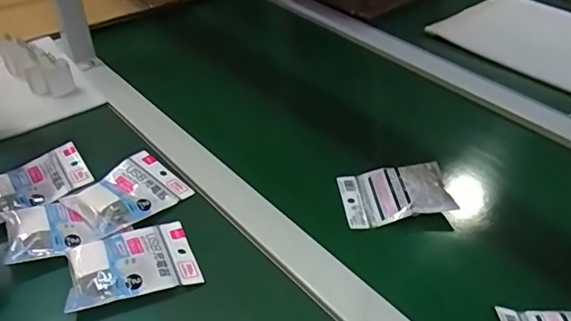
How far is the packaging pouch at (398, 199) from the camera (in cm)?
66.9
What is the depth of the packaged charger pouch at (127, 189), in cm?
64.8
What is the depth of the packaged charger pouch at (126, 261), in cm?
57.5
